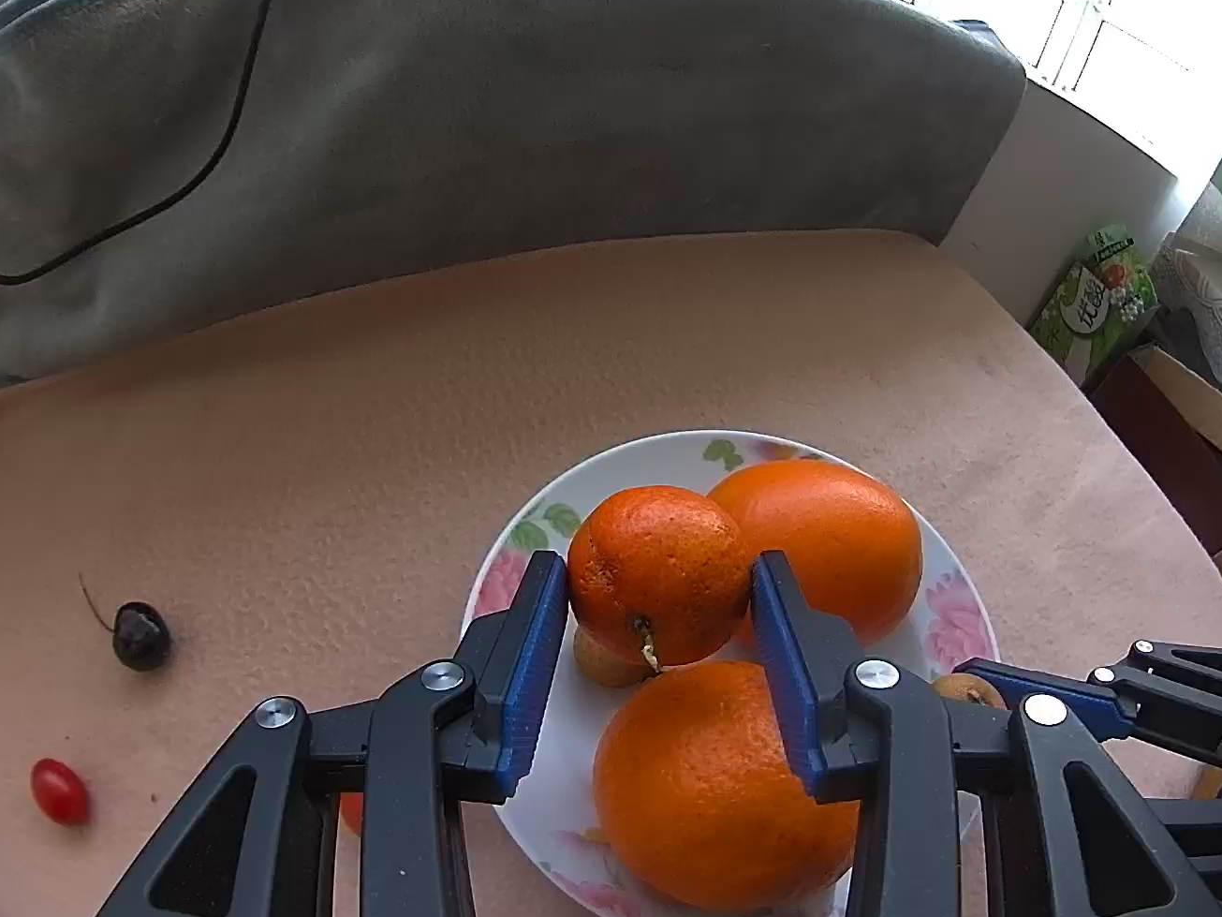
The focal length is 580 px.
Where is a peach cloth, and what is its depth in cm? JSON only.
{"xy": [303, 478], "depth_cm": 19.7}
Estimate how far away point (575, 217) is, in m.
0.285
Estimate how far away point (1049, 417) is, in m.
0.323
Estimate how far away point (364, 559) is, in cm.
18.4
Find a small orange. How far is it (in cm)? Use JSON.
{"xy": [849, 538], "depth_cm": 15.5}
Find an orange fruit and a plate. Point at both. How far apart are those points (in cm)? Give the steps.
Orange fruit: at (657, 563), depth ≈ 10.9 cm
Plate: at (553, 820), depth ≈ 12.2 cm
Offset across the image ≈ 8.2 cm
Depth offset = 12.2 - 10.9 = 1.3 cm
Distance = sqrt(offset across the image^2 + depth offset^2) = sqrt(8.2^2 + 1.3^2) = 8.3 cm
